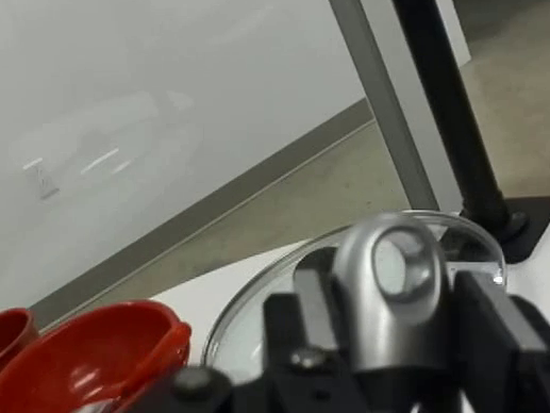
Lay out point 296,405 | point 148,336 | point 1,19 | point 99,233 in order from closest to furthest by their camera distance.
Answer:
point 296,405 < point 148,336 < point 1,19 < point 99,233

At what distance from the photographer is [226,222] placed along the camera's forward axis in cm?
295.9

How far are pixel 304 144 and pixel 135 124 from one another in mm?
697

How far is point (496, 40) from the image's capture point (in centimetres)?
374.0

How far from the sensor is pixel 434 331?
0.16 metres

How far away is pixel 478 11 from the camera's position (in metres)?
4.27

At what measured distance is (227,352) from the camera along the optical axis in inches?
25.87

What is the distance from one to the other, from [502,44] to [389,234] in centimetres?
371.0

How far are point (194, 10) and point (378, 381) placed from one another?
2718 millimetres

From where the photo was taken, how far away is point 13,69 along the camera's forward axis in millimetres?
2501

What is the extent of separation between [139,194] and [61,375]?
2.19m

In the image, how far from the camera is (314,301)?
0.15m

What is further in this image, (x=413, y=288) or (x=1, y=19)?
(x=1, y=19)

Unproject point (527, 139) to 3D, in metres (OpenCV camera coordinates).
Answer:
(0.860, -0.226, 2.719)

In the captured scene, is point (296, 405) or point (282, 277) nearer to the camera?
point (296, 405)

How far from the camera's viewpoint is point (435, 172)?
1.05 metres

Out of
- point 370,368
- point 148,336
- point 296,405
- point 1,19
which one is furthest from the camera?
point 1,19

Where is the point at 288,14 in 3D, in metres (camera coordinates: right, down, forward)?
(0.049, -0.712, 2.933)

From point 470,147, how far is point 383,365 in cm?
50.3

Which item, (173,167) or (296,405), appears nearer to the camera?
(296,405)

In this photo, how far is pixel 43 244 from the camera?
8.829 ft

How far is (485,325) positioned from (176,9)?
2696 mm

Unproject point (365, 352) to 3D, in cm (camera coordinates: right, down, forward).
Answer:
(1.8, 2.9, 15.4)
